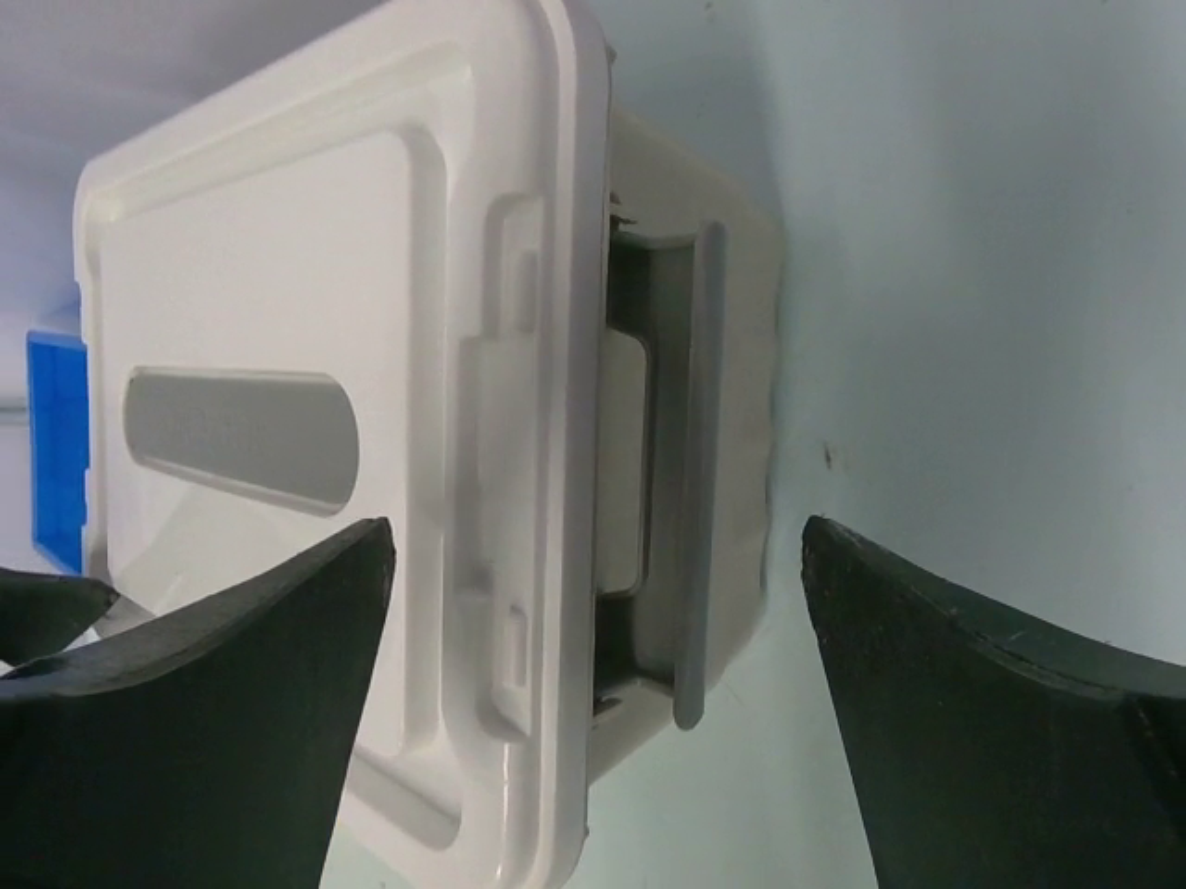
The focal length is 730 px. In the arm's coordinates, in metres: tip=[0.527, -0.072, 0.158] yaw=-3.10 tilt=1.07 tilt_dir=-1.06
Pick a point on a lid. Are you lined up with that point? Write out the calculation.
Lid: at (340, 267)
Where the gripper would land if lowered straight down: (597, 531)
Gap right in the picture ≈ -0.078 m
Gap up in the picture ≈ 0.066 m
Picture right, in the arm's axes = (cos(yaw), sin(yaw)) = (cos(-3.10), sin(-3.10)) = (-0.999, -0.042)
Picture up, in the arm's axes = (-sin(yaw), cos(yaw)) = (0.042, -0.999)
Move = gap right · picture right + gap up · picture up = -0.078 · (-0.999, -0.042) + 0.066 · (0.042, -0.999) = (0.081, -0.063) m
Goal = tip + move = (0.527, -0.072) + (0.081, -0.063) = (0.608, -0.135) m
Length of the move = √(0.081² + (-0.063)²) = 0.103 m
Lined up (within 0.02 m)? 0.103 ≥ 0.02, so no
